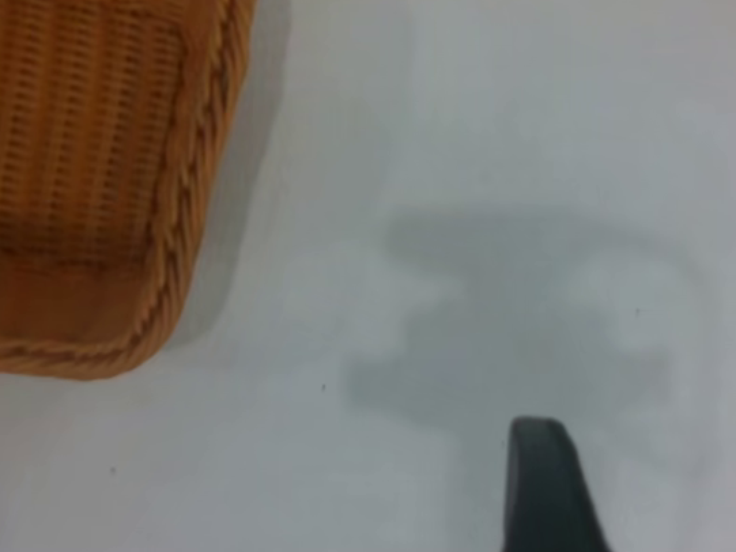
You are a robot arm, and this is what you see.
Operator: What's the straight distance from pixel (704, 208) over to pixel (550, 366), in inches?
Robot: 4.4 in
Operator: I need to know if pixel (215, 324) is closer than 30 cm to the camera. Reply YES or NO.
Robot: NO
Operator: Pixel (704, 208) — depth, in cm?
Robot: 41.7 cm
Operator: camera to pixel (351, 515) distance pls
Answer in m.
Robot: 0.413 m
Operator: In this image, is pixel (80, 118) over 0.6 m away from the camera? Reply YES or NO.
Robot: NO
